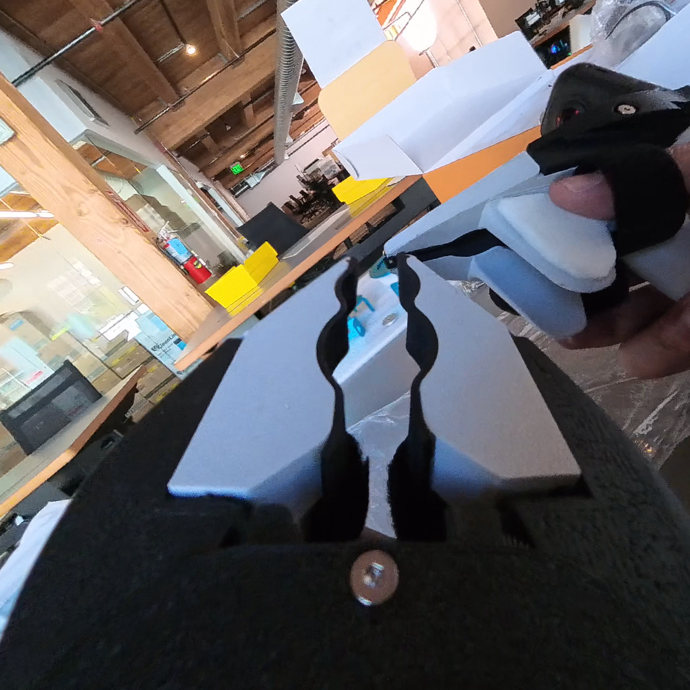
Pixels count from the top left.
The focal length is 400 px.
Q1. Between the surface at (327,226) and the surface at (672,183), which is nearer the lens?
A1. The surface at (672,183).

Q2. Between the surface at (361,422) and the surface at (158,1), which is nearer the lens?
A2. The surface at (361,422).

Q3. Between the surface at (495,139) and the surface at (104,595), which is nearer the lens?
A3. The surface at (104,595).

